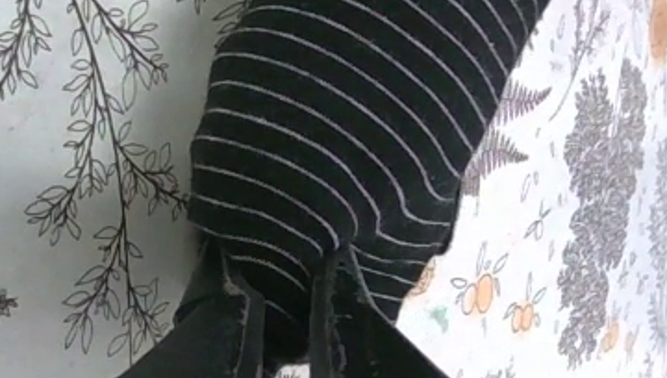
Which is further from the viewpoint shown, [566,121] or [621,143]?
[621,143]

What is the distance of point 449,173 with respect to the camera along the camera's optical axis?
0.474ft

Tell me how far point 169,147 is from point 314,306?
0.197 ft

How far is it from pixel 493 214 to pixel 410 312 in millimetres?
52

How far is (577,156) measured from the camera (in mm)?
314

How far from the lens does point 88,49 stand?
137 millimetres

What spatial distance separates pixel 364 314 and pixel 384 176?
0.115 feet

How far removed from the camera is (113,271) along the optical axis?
5.82 inches

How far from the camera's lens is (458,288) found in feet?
0.825

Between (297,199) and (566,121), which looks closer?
(297,199)

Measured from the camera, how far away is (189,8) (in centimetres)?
15.4

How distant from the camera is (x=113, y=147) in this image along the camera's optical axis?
144mm

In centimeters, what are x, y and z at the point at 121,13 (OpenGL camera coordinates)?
(-3.8, 3.2, -14.2)

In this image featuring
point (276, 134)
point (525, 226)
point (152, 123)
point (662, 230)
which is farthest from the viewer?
point (662, 230)

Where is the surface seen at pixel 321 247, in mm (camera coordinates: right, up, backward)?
(-2, -9, -130)

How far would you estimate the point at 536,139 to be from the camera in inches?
11.13

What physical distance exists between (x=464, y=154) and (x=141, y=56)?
62 mm

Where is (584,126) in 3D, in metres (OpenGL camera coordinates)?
(0.097, 0.024, -0.315)

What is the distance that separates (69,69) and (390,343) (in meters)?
0.076

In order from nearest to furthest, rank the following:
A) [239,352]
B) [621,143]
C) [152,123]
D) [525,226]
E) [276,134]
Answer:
[239,352]
[276,134]
[152,123]
[525,226]
[621,143]

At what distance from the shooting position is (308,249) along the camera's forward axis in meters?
0.129

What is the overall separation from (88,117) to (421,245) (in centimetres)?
6.4

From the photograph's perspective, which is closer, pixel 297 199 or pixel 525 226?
pixel 297 199
